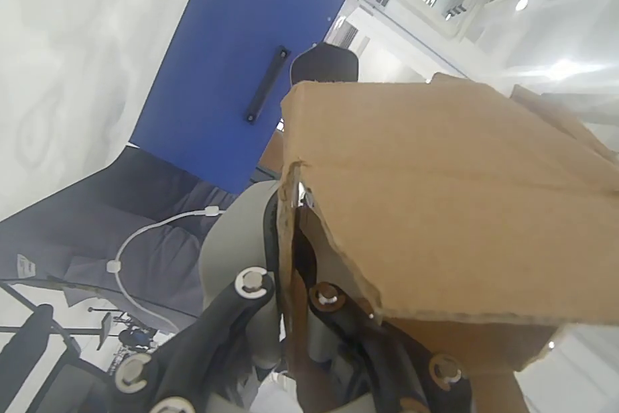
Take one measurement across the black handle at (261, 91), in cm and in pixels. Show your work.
True size ≈ 13.9 cm
Edges: (247, 121), (285, 47)
Size in pixels = √((285 − 247)² + (121 − 47)²) = 83 px
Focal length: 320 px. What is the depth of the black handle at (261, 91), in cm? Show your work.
Distance = focal length × true size / size in pixels = 320 × 13.9 / 83 = 53.6 cm
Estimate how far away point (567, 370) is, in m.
4.285
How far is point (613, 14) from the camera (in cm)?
399.2
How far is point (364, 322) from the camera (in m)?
0.083
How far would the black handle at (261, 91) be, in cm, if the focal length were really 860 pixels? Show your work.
Distance = focal length × true size / size in pixels = 860 × 13.9 / 83 = 144.0 cm
